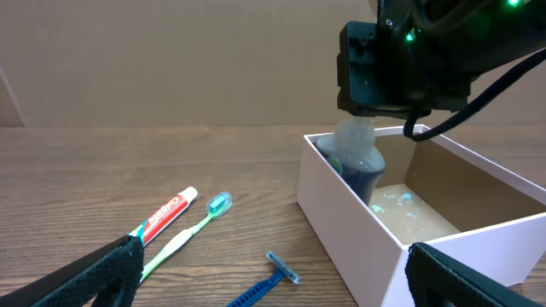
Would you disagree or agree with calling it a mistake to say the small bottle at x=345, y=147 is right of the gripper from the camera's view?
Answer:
Disagree.
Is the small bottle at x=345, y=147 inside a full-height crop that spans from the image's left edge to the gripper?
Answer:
No.
